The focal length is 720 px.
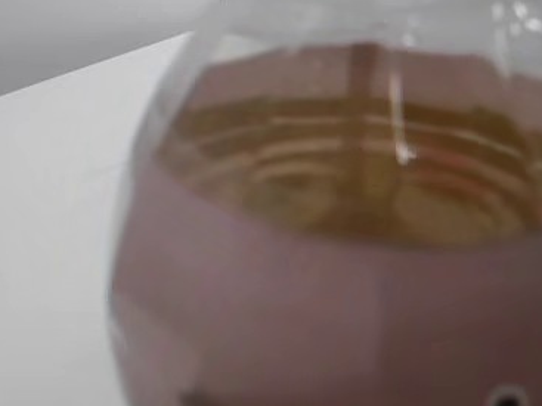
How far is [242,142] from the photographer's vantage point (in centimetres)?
37.2

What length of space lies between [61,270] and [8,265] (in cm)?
2.6

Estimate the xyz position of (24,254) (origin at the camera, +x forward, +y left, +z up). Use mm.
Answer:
(373, 121, -26)

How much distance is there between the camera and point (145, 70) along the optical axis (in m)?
0.629

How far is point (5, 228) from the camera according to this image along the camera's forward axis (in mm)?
395

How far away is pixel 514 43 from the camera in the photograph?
57.1cm

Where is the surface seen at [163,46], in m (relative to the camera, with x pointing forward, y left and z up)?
(0.686, 0.098, 0.143)

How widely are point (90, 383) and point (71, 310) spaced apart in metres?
0.051

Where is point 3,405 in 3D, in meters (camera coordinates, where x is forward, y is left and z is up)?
(0.278, 0.098, -0.075)

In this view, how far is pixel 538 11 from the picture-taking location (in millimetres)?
589

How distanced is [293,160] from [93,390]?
0.474ft

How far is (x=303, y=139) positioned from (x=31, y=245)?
0.484ft

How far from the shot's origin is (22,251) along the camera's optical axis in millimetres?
374

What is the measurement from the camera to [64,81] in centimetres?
59.6

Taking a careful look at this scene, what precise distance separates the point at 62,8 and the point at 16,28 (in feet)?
0.150

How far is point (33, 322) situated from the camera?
324 mm

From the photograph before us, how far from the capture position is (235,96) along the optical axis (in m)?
0.417

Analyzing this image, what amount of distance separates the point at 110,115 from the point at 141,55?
14.5 centimetres
